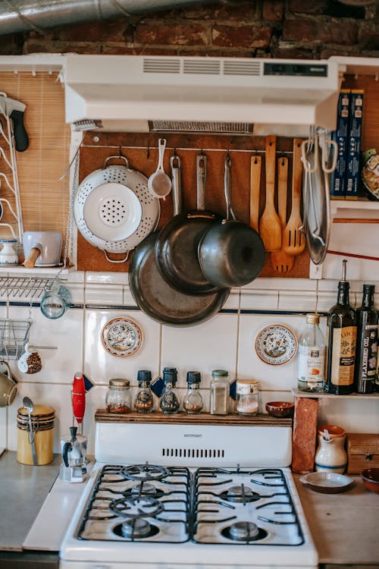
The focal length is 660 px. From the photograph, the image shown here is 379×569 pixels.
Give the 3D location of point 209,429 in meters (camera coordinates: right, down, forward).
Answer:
(0.07, 0.47, 2.16)

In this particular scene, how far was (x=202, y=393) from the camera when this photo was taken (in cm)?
225

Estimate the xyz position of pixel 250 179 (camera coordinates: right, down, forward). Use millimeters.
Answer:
(203, -350, 2189)

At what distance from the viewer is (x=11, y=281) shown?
2256mm

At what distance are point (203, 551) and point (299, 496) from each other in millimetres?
463

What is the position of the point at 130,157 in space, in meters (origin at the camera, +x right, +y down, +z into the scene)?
(-0.20, -0.42, 2.19)

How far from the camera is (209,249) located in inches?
80.1

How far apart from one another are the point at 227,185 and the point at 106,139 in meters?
0.43

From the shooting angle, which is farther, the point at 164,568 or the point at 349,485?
the point at 349,485

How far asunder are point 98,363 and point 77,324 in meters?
0.15

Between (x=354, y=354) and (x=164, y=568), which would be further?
(x=354, y=354)

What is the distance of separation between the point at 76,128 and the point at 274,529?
1246mm

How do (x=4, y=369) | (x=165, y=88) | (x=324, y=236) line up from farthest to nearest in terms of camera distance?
1. (x=4, y=369)
2. (x=324, y=236)
3. (x=165, y=88)

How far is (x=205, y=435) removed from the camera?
216 cm

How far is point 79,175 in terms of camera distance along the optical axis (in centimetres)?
220

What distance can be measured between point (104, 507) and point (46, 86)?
1347 mm

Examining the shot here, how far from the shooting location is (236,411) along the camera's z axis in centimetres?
223

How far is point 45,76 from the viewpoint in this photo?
7.16ft

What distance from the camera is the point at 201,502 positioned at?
1.88m

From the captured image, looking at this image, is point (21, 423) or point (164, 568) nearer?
point (164, 568)

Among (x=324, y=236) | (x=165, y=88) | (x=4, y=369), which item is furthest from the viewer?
(x=4, y=369)

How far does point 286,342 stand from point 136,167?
78cm

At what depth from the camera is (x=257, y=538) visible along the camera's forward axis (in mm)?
1704
